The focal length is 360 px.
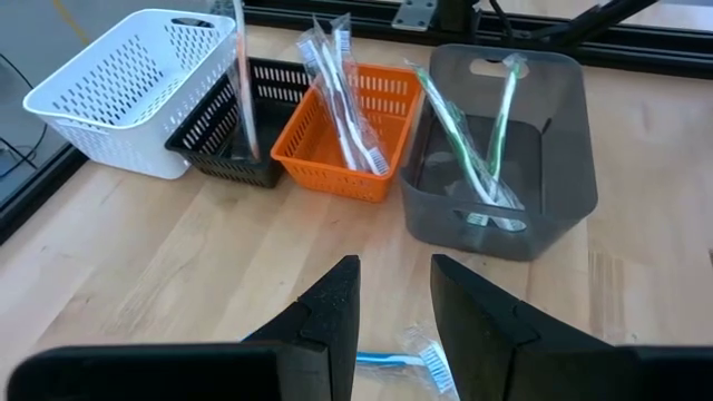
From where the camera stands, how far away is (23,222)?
36.5 centimetres

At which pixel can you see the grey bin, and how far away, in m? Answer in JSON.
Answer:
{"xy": [490, 145], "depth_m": 0.329}

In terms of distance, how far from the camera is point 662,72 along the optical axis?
0.432m

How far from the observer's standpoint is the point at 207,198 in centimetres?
37.0

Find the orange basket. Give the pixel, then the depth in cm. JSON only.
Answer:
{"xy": [310, 131], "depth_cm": 37.7}

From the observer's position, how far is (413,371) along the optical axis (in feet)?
0.858

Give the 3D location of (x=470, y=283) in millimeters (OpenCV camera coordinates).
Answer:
(26, 18, 83)

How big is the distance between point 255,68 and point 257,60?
0.011 metres

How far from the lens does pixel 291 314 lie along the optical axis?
0.225 ft

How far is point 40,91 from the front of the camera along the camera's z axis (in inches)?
14.00

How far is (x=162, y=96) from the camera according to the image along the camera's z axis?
1.538ft

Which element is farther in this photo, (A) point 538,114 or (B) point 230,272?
(A) point 538,114

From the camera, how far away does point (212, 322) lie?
0.964ft

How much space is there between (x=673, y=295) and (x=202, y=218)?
0.413 metres

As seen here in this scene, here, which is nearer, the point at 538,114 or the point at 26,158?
the point at 538,114

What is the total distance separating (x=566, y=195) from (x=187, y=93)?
1.183 feet

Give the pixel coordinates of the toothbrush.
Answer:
[244, 88]

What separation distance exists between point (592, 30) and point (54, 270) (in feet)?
2.050

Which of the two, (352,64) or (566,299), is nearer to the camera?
(566,299)

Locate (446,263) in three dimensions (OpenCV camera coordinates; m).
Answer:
(0.024, 0.016, 0.098)
